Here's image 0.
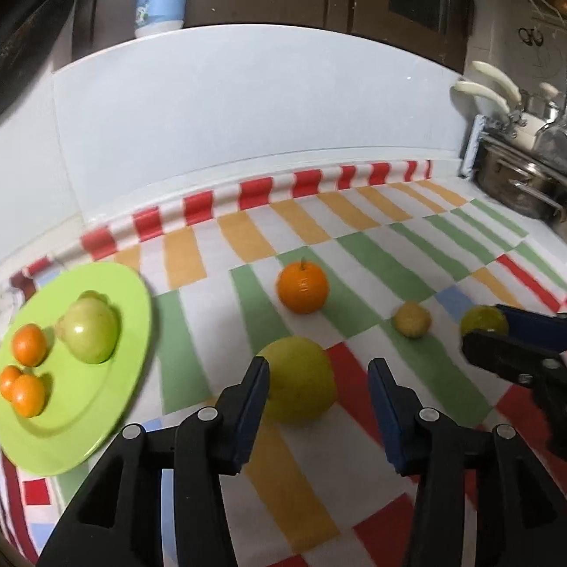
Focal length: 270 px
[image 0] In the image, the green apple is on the left.
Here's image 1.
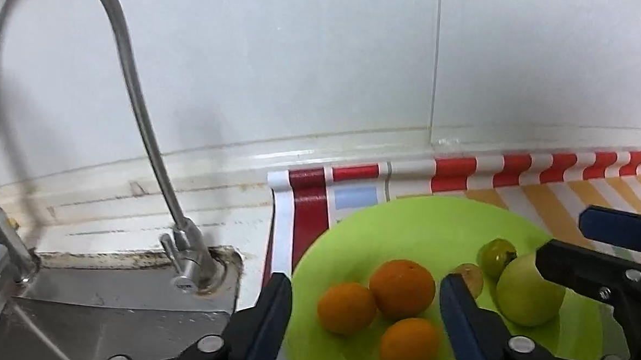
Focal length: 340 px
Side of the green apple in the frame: right.
